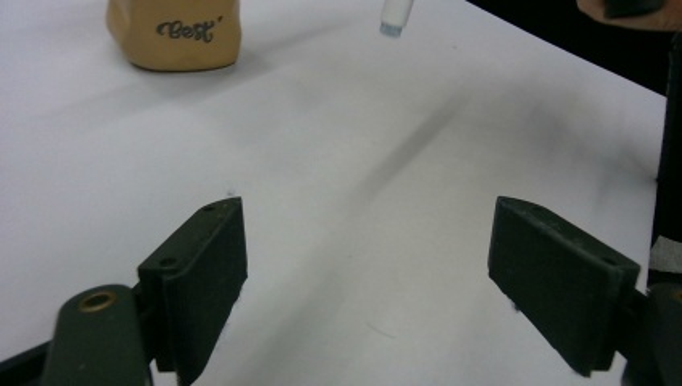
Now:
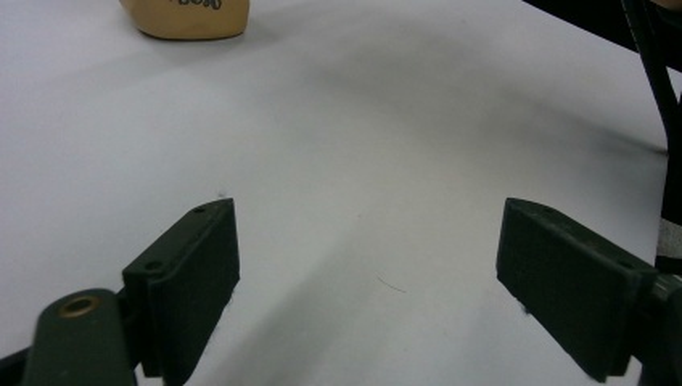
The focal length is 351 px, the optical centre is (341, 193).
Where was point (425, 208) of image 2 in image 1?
[417, 244]
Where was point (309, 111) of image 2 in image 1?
[301, 143]
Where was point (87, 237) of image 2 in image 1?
[71, 284]
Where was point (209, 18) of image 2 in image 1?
[201, 50]
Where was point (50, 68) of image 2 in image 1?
[40, 103]
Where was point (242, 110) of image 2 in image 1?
[233, 143]
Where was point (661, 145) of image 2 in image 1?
[653, 170]
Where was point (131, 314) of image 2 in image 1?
on the gripper
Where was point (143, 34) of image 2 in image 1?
[135, 66]
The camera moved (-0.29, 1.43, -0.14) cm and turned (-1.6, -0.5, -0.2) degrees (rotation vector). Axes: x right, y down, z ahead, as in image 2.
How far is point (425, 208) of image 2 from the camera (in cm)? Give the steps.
Same point in image 1: (417, 244)
Lens distortion: small
Corrected for the turn = (417, 244) rotated by (1.6, 0.5, 0.2) degrees = (420, 234)
Shift in y = 234 - 208 = 26 px
Pixels from centre = 234 - 193 = 41 px
Depth = (focal length * move down - pixels from centre * move ahead) / shift = (351 * 1.43 - 41 * (-0.14)) / 26 = (501.93 - (-5.74)) / 26 = 507.67 / 26 = 19.5 cm
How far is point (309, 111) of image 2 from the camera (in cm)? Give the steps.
Same point in image 1: (301, 143)
Lens distortion: small
Corrected for the turn = (301, 143) rotated by (1.6, 0.5, 0.2) degrees = (304, 133)
Shift in y = 133 - 111 = 22 px
Pixels from centre = 133 - 193 = -60 px
Depth = (focal length * move down - pixels from centre * move ahead) / shift = (351 * 1.43 - (-60) * (-0.14)) / 22 = (501.93 - 8.4) / 22 = 493.53 / 22 = 22.4 cm
